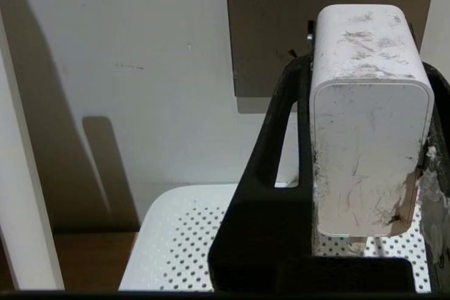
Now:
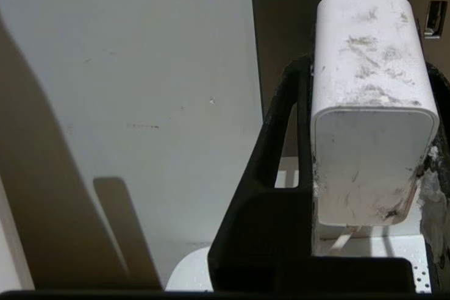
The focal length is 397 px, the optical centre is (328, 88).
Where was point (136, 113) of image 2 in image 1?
[123, 56]
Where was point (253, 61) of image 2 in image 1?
[224, 11]
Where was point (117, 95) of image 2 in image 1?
[107, 39]
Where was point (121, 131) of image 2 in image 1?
[109, 72]
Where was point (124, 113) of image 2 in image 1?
[112, 55]
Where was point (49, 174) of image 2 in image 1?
[43, 112]
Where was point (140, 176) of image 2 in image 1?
[124, 116]
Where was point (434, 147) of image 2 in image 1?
on the gripper
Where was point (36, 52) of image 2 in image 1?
out of view
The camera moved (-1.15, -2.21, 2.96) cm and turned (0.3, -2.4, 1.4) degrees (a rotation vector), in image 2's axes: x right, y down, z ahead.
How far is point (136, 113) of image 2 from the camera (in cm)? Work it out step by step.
In image 1: (123, 56)
Lens distortion: small
Without the rotation = (123, 56) rotated by (-0.3, 2.4, -1.4) degrees = (143, 63)
Parallax in y = 63 − 113 = -50 px
Pixels from centre = 63 − 88 = -25 px
Depth = (focal length × move down − pixels from centre × move ahead) ÷ parallax = (397 × (-2.21) − (-25) × 2.96) ÷ (-50) = (-877.37 − (-74)) ÷ (-50) = -803.37 ÷ (-50) = 16.1 cm
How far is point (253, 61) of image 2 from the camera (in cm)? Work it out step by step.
In image 1: (224, 11)
Lens distortion: small
Without the rotation = (224, 11) rotated by (-0.3, 2.4, -1.4) degrees = (240, 16)
Parallax in y = 16 − 61 = -45 px
Pixels from centre = 16 − 88 = -72 px
Depth = (focal length × move down − pixels from centre × move ahead) ÷ parallax = (397 × (-2.21) − (-72) × 2.96) ÷ (-45) = (-877.37 − (-213.12)) ÷ (-45) = -664.25 ÷ (-45) = 14.8 cm
